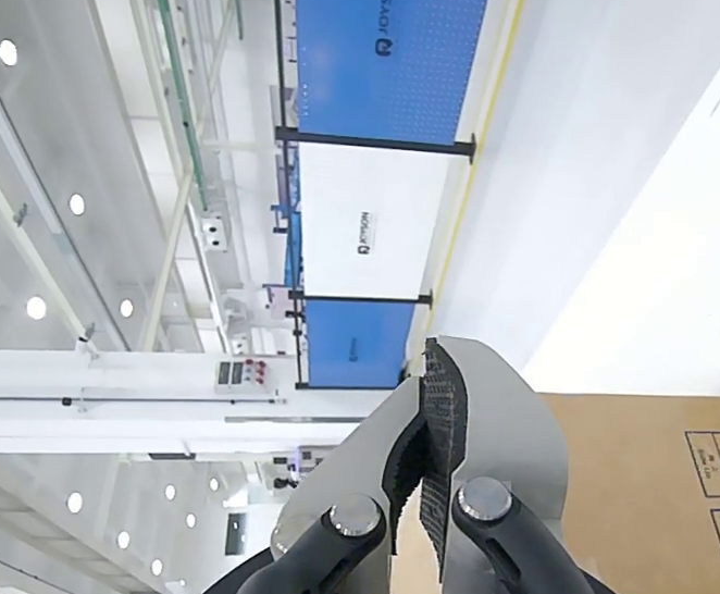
Q1. checking depth order, the spot at pixel [422, 84] or the spot at pixel [529, 252] nearer the camera?
A1. spot at pixel [529, 252]

Q2. Estimate depth: the spot at pixel [371, 254]. (Unit: m) Digits only.
A2. 3.90

Q3. Camera-wise, the spot at pixel [461, 5] or the spot at pixel [387, 215], which is closer?
A3. spot at pixel [461, 5]

